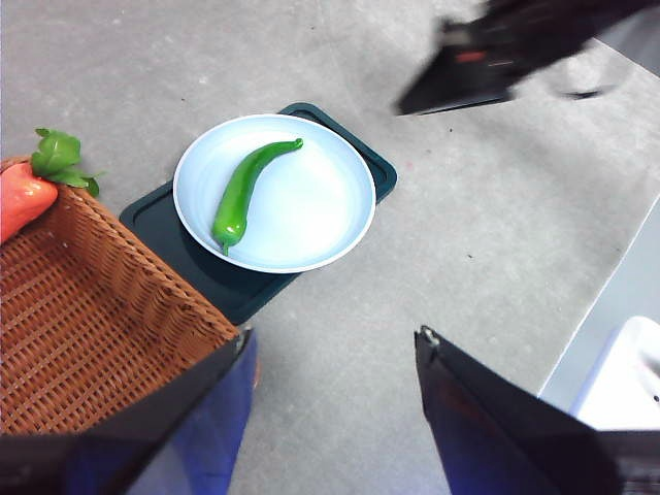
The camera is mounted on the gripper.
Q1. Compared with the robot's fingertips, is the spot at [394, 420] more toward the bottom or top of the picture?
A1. bottom

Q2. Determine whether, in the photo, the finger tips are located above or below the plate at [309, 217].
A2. below

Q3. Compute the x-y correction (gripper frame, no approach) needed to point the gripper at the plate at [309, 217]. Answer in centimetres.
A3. left 2.9 cm, down 6.8 cm

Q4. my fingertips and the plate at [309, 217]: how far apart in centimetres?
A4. 36.0 cm

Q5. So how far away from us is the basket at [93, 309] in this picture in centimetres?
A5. 39.0 cm

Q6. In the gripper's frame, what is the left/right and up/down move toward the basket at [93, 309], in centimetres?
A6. left 20.3 cm, down 11.3 cm

